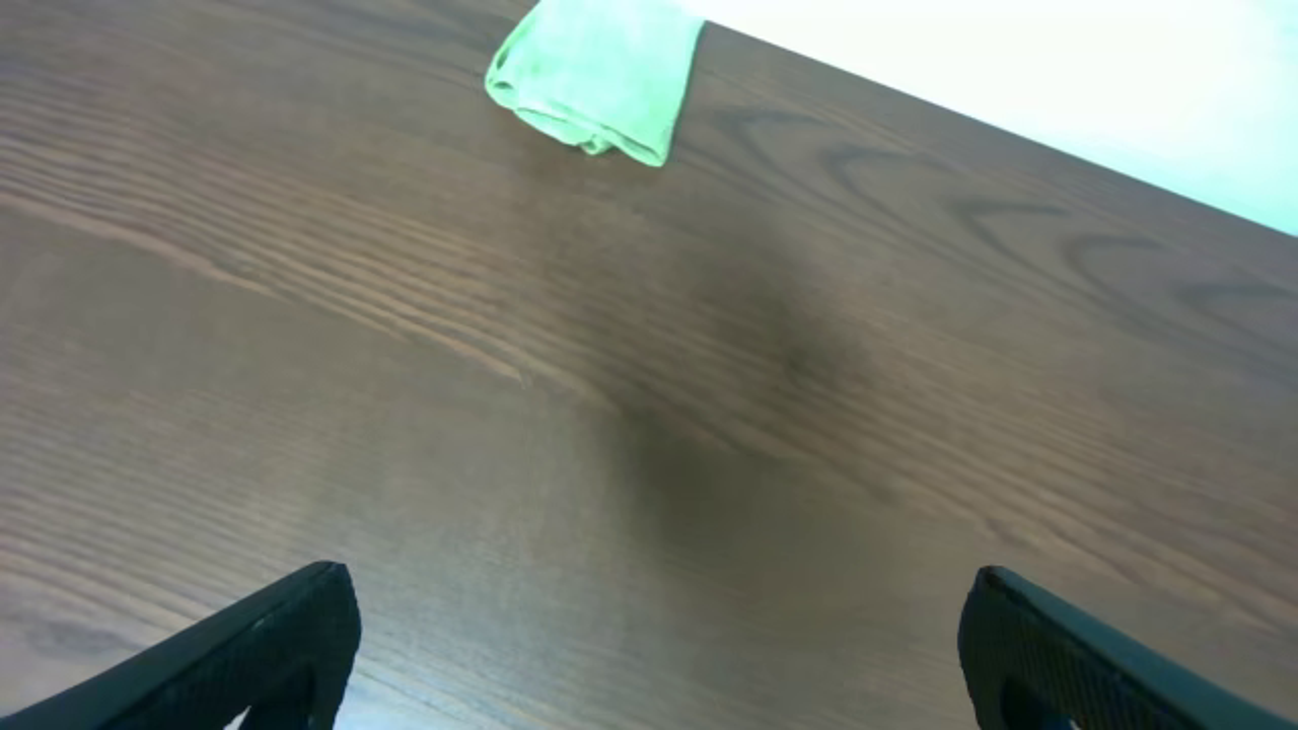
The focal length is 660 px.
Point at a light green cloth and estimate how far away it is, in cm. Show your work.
Pixel: (589, 74)
Endpoints: (503, 44), (683, 90)
Size in the image = √((683 − 503)² + (90 − 44)²) = 186 px
Actual size ≈ 13.4 cm
Distance from the camera = focal length × actual size ÷ size in the image = 660 × 13.4 ÷ 186 = 47.5 cm
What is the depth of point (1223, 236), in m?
0.556
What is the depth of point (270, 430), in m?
0.365
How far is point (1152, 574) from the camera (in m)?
0.423
